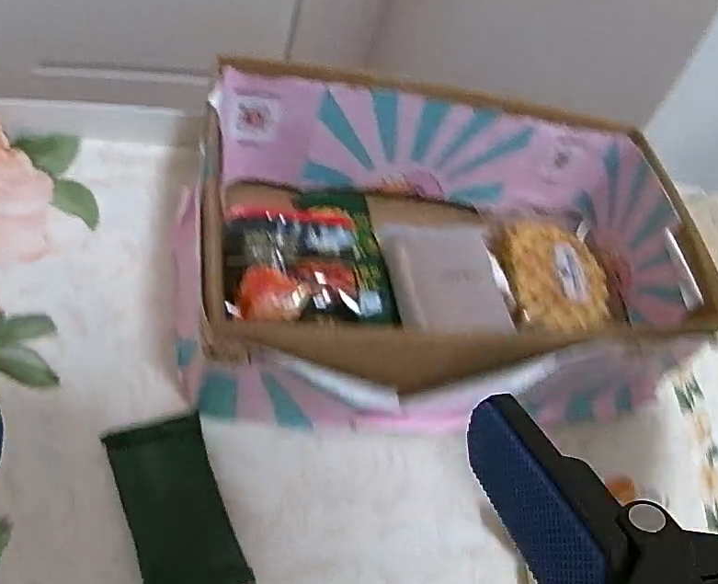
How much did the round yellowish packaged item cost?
I can't tell its price from the photo.
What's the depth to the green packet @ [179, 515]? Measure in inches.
9.9
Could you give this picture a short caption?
Open box of packaged goods
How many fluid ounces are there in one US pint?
There are 16 US fluid ounces in one US pint.
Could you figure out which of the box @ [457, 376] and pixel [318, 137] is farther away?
pixel [318, 137]
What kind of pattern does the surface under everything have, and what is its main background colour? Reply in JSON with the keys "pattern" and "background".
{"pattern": "floral", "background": "white"}
